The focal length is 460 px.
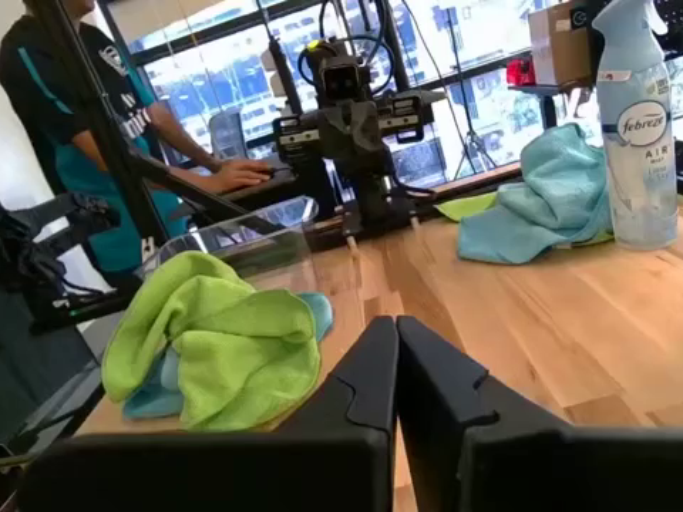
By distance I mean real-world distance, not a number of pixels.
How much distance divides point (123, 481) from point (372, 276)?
58.6cm

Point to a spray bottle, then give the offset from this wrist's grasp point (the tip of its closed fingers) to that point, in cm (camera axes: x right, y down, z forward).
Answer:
[639,128], offset (26.0, -13.6, 30.3)

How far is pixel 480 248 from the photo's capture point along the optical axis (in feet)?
1.853

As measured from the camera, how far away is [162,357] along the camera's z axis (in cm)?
48.3

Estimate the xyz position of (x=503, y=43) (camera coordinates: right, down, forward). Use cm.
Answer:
(123.6, -162.8, 346.9)

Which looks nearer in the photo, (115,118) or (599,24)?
(599,24)

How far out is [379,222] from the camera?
2.476ft

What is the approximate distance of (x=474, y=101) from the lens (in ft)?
11.781

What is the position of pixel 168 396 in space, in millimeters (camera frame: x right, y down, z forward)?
(-169, 137, 455)

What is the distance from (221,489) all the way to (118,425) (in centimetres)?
51.0

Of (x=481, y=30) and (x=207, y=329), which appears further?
(x=481, y=30)

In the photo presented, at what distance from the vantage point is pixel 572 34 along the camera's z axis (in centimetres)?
218.5

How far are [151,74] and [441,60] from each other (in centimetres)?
223.6

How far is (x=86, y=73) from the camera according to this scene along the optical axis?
68.2cm

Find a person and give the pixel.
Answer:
(46,88)

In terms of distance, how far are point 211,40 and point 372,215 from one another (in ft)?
10.891

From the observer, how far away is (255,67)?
11.646 ft

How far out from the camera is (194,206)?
2.578 feet

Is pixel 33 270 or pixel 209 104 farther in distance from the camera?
pixel 209 104
